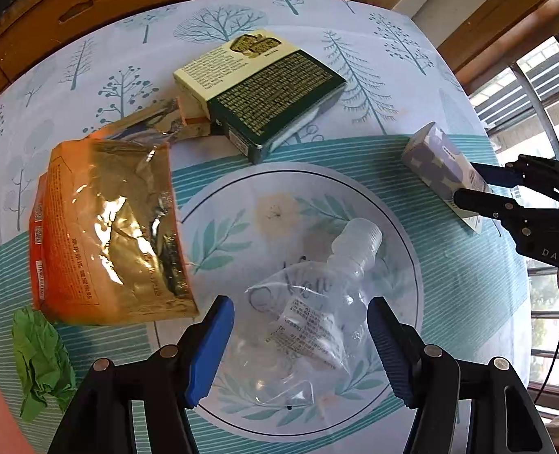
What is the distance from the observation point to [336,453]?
0.132 metres

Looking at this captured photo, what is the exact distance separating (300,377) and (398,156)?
0.616 feet

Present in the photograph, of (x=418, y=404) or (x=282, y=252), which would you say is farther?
(x=282, y=252)

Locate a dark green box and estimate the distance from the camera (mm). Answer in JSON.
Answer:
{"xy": [265, 87], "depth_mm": 144}

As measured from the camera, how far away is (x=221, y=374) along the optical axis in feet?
0.446

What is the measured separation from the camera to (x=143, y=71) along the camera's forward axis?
0.166 metres

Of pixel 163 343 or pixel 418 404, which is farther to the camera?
pixel 163 343

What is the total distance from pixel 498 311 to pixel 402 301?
152 millimetres

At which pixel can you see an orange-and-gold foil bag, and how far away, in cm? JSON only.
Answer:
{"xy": [107, 229], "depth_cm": 10.9}

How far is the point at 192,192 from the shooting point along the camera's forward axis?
0.155 metres

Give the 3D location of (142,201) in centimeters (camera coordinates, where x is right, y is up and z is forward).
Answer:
(-7.1, 1.4, 11.4)

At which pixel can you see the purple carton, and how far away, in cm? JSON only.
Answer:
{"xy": [437, 164], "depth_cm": 16.0}

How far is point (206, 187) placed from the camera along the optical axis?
0.516 ft

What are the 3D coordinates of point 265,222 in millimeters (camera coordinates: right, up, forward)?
(-9, 3, 159)

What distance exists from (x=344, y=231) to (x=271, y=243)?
4.7 cm

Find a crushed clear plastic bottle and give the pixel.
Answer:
[322,287]

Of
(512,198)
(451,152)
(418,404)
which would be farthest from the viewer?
(451,152)

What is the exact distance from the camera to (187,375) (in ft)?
0.214

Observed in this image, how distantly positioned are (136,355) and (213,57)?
0.207 m

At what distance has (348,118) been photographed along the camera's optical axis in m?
0.187

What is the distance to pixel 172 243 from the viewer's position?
0.117 meters
